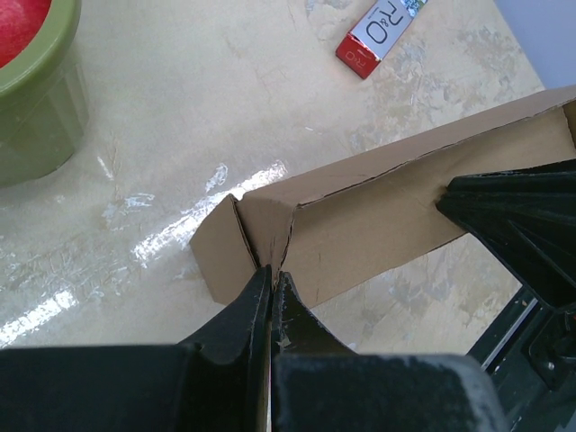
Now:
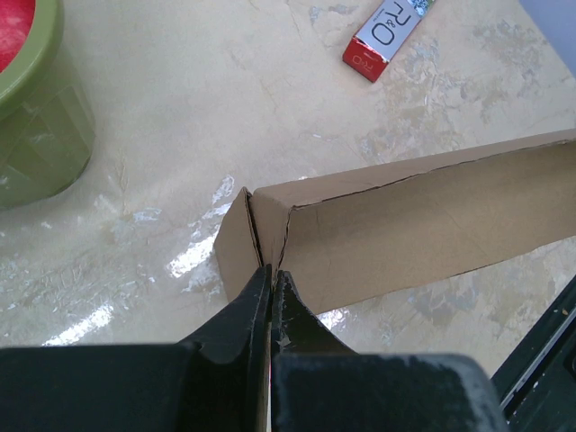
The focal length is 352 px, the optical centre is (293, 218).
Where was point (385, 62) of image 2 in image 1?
[378, 60]
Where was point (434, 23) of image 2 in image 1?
[422, 25]
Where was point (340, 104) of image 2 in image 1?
[332, 99]
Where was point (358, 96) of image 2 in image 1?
[349, 92]
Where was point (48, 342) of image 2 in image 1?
[36, 329]
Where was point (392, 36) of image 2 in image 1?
[385, 35]
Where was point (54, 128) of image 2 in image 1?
[57, 109]
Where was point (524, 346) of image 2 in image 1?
[488, 334]
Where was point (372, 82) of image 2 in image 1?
[362, 78]
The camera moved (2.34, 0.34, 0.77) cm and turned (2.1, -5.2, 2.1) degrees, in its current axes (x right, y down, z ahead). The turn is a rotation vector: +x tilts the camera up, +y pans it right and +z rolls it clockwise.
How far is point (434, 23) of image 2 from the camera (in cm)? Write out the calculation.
In image 1: (422, 25)
Lens distortion: small
Corrected for the turn = (422, 25) rotated by (-2.1, 5.2, -2.1) degrees = (449, 29)
Disparity in x = 449 − 434 = 15 px
Pixels from centre = 449 − 293 = 156 px
Depth = (focal length × move right − pixels from centre × move ahead) / disparity = (352 × 2.34 − 156 × 0.77) / 15 = (823.68 − 120.12) / 15 = 703.56 / 15 = 46.9 cm
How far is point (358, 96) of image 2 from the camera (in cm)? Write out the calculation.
In image 1: (349, 92)
Lens distortion: small
Corrected for the turn = (349, 92) rotated by (-2.1, 5.2, -2.1) degrees = (377, 102)
Disparity in x = 377 − 358 = 19 px
Pixels from centre = 377 − 293 = 84 px
Depth = (focal length × move right − pixels from centre × move ahead) / disparity = (352 × 2.34 − 84 × 0.77) / 19 = (823.68 − 64.68) / 19 = 759 / 19 = 39.9 cm
